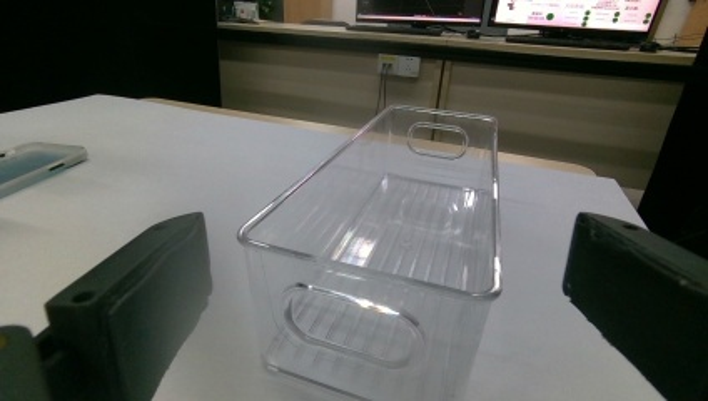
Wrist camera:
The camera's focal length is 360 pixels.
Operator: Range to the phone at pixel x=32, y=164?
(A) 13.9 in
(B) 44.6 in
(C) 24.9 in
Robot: A
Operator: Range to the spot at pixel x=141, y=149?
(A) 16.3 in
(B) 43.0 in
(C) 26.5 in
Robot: A
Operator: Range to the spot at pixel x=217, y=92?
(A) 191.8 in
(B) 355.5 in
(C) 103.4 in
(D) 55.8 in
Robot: D
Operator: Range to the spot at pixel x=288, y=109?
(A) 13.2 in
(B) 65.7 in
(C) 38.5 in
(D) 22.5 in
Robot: B
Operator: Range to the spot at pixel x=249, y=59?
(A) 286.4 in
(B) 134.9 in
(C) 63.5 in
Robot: C
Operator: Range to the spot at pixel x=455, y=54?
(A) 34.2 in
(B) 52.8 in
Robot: B
